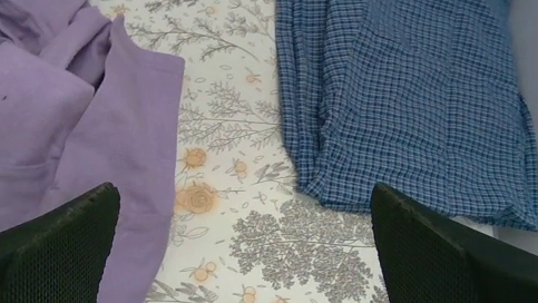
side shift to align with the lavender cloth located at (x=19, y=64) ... 16.2 cm to the left.
